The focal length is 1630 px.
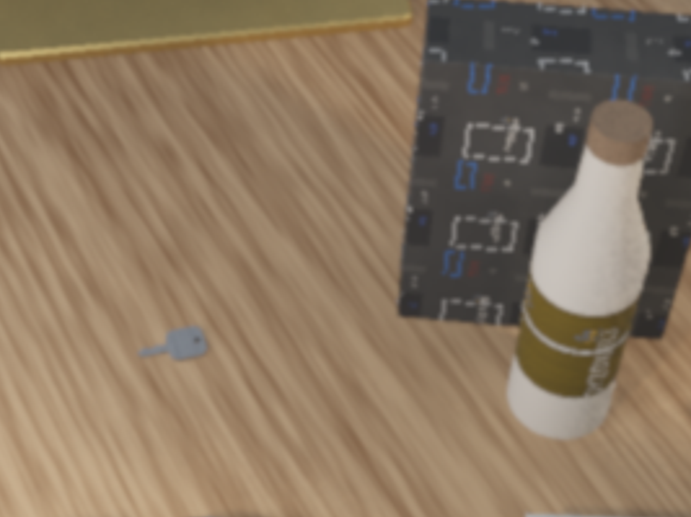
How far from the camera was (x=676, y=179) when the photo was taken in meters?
0.911

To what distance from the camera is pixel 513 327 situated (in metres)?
1.019

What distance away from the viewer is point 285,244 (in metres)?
1.056

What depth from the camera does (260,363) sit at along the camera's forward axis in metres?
0.993

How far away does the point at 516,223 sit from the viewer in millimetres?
947

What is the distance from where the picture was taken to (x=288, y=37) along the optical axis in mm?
1181

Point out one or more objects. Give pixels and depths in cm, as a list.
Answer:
- bottle (583,283): 86.3 cm
